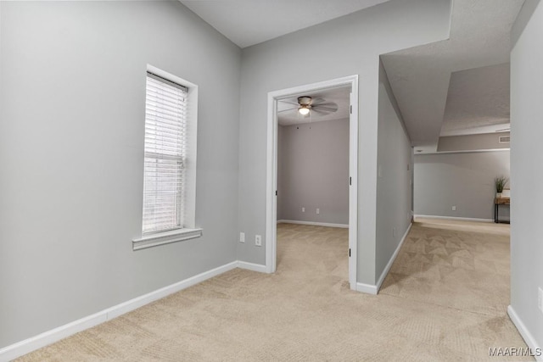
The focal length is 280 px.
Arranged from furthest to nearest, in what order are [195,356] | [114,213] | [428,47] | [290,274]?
[290,274] > [428,47] > [114,213] > [195,356]

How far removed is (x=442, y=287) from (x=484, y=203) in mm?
7301

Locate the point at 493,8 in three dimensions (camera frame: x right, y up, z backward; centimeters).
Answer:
(149, 116, -188)

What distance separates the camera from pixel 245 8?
2.60 m

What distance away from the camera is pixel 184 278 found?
2623mm

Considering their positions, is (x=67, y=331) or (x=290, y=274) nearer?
(x=67, y=331)

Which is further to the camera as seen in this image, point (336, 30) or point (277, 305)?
point (336, 30)

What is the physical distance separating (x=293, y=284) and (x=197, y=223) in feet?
3.71

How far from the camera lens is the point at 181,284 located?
8.46 feet

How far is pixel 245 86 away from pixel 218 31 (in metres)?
0.64

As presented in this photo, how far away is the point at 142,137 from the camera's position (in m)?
2.26

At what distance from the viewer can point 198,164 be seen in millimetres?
2764

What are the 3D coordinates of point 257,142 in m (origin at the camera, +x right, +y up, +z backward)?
(-0.16, 0.45, -3.19)

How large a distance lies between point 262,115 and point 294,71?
1.91 feet

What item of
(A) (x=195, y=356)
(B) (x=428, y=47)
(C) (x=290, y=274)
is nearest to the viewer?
(A) (x=195, y=356)

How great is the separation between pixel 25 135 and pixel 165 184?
1.11 m

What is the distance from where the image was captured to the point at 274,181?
313 cm

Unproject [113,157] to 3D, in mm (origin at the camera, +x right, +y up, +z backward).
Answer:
(-1156, 174, -2043)

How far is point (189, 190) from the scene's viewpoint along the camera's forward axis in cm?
273

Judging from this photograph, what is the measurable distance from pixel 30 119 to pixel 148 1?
53.4 inches

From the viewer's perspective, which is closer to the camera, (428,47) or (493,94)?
(428,47)

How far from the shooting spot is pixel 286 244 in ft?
15.5

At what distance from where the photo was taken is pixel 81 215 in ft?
6.10
